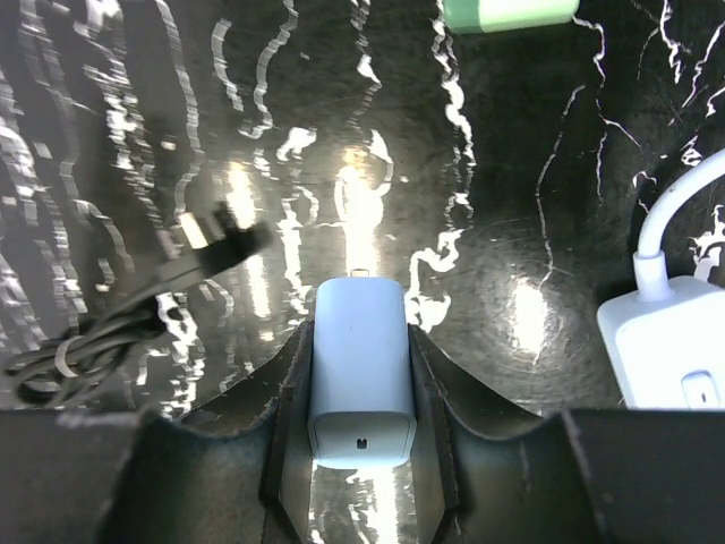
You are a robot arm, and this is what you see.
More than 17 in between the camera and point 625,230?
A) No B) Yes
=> A
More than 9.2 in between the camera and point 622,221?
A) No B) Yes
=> A
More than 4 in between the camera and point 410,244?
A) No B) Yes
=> B
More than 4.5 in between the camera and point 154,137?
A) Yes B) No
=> A
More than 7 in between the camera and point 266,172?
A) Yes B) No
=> A
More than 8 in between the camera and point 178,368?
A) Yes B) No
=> A
